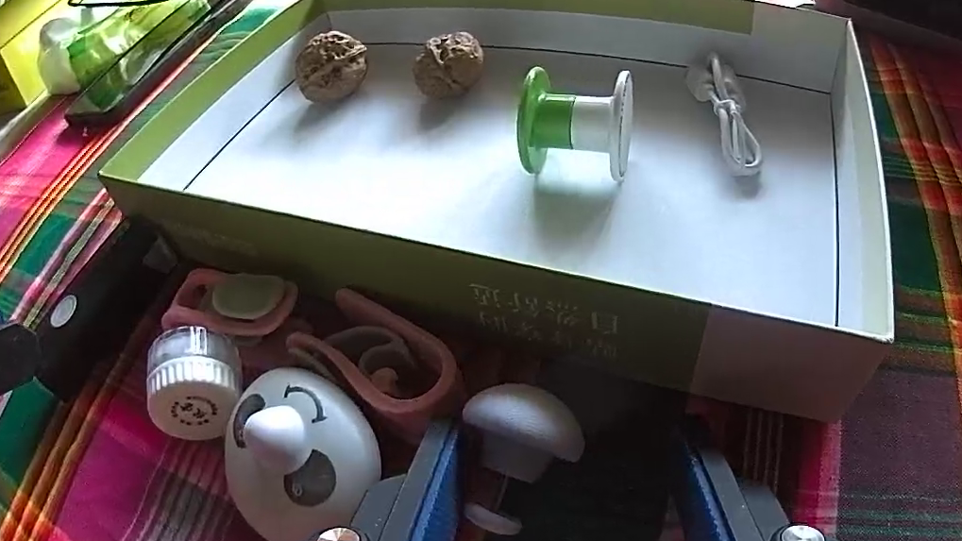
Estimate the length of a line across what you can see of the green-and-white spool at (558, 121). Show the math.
True size ≈ 3.3 cm
Endpoints: (517, 118), (630, 127)
Size in pixels = √((630 − 517)² + (127 − 118)²) = 113 px
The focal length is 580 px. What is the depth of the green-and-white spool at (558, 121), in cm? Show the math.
Distance from the camera = focal length × true size ÷ size in pixels = 580 × 3.3 ÷ 113 = 16.9 cm
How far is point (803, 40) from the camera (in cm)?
19.4
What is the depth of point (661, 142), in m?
0.192
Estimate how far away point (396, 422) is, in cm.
12.3
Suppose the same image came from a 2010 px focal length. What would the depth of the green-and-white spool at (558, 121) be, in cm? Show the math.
Distance from the camera = focal length × true size ÷ size in pixels = 2010 × 3.3 ÷ 113 = 58.7 cm
